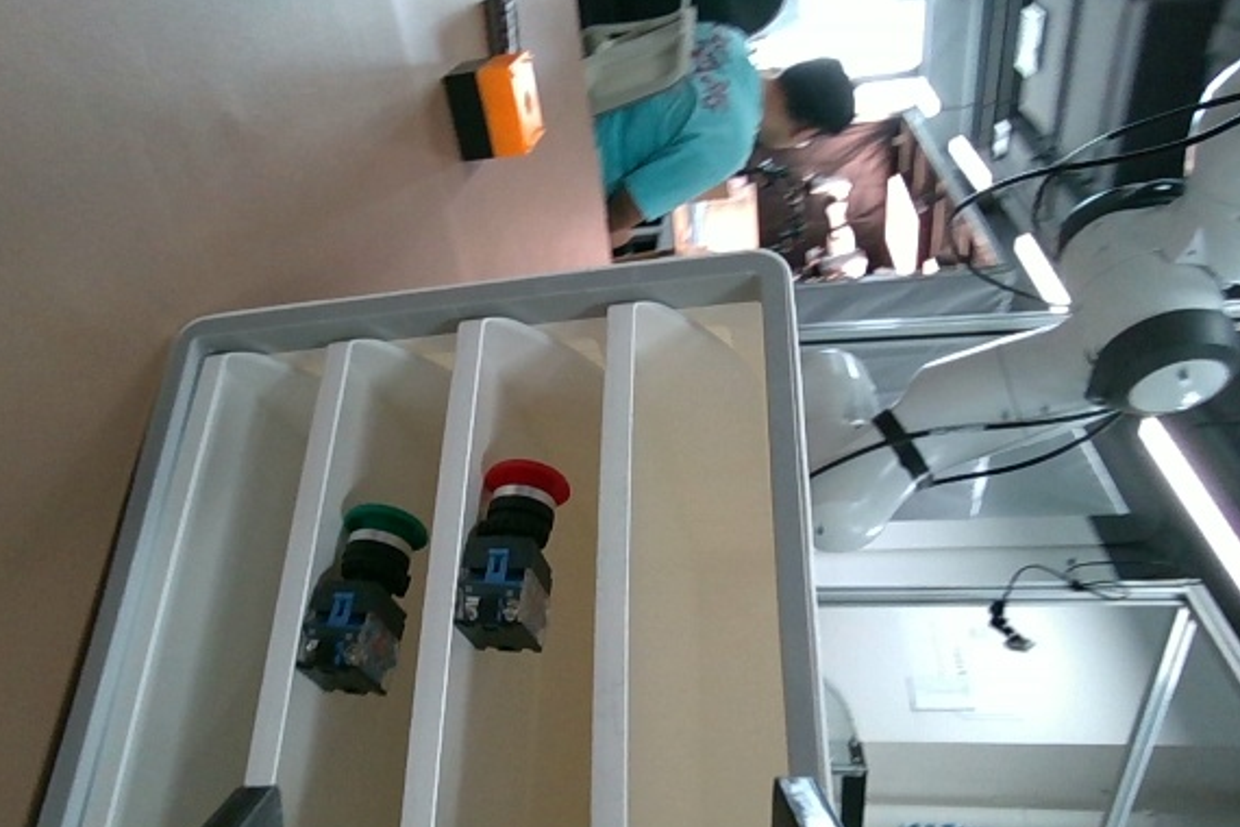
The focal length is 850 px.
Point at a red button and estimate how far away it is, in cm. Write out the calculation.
Pixel: (505, 551)
Edges: (494, 649), (527, 461)
Size in pixels = √((527 - 494)² + (649 - 461)²) = 191 px
Real size ≈ 8.0 cm
Depth = focal length · real size / size in pixels = 850 · 8.0 / 191 = 35.6 cm
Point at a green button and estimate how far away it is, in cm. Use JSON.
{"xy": [357, 601], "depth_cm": 34.3}
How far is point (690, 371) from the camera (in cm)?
36.8
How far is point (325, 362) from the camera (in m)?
0.405
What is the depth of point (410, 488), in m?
0.412
